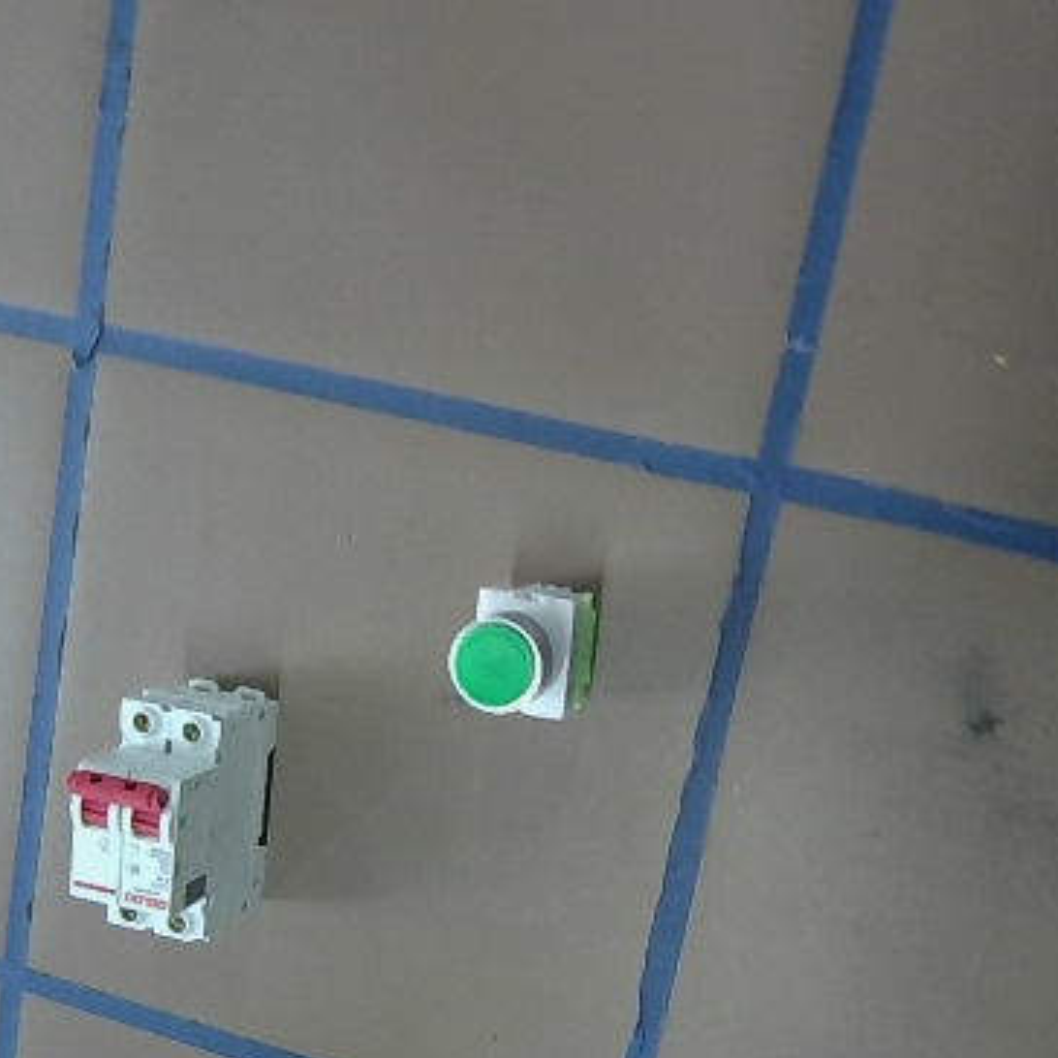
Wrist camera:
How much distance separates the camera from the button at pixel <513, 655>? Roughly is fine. 38 cm
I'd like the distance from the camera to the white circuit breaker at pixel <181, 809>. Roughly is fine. 41 cm
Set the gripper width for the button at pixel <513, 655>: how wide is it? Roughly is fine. 3 cm
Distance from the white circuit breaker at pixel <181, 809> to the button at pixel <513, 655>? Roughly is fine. 12 cm
